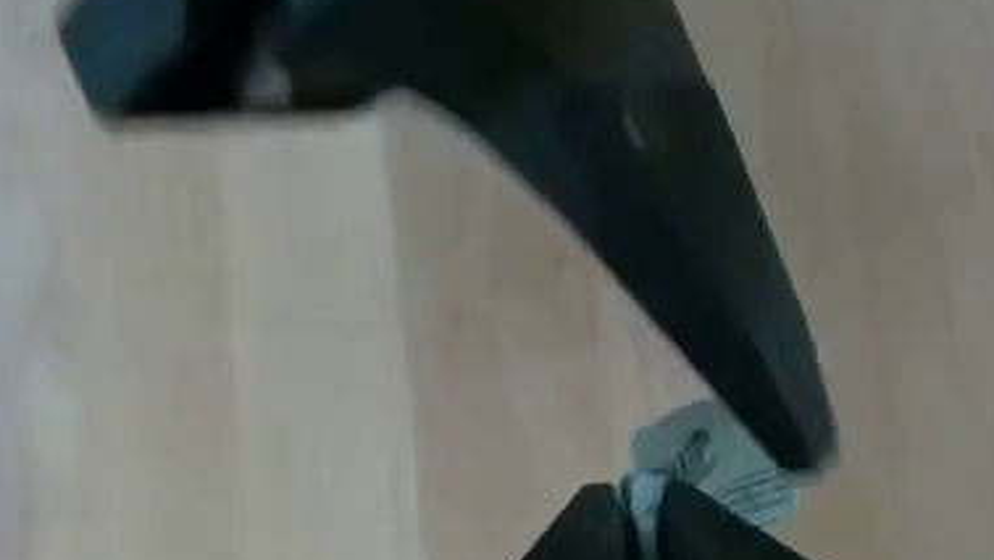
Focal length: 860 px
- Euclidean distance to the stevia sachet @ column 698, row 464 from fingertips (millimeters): 11
